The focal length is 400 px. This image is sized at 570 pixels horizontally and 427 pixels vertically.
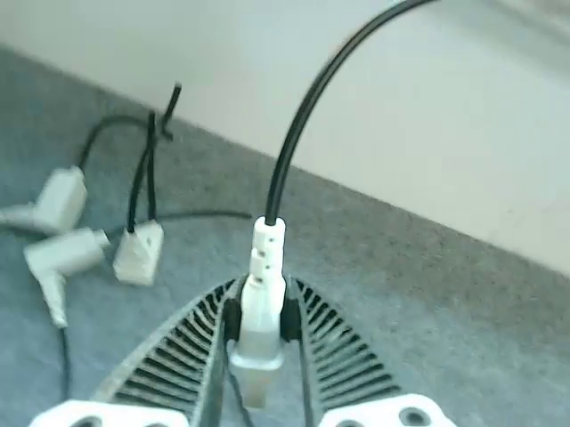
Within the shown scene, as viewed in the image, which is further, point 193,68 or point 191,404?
point 193,68

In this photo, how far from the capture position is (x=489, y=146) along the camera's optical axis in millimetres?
376

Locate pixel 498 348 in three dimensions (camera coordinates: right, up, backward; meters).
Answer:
(0.203, -0.137, -0.409)

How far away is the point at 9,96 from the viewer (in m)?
0.402

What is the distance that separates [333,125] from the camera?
40.6 centimetres

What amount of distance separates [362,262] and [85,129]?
0.314 m

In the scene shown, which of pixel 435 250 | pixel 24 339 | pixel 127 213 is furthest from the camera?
pixel 435 250

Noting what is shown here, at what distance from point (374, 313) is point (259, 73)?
0.840ft

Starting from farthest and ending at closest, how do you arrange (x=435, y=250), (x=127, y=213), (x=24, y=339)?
(x=435, y=250), (x=127, y=213), (x=24, y=339)

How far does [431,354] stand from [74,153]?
39.6 cm

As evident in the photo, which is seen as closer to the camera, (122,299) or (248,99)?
(122,299)

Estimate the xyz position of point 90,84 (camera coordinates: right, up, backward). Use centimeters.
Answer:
(-22.6, 14.2, -44.0)

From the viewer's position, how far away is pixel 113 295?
33.7 centimetres

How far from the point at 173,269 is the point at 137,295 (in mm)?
36

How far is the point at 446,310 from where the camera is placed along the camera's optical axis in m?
0.416

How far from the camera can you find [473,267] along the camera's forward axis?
456mm

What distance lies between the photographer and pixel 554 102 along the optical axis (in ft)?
1.066

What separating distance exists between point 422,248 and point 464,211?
0.063 m

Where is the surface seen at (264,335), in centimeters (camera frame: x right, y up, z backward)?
(-0.9, -3.5, -11.5)

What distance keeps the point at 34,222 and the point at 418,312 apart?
35.5 centimetres

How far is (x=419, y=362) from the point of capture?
14.91 inches

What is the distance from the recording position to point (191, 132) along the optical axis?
445 mm

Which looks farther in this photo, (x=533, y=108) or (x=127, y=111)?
(x=127, y=111)
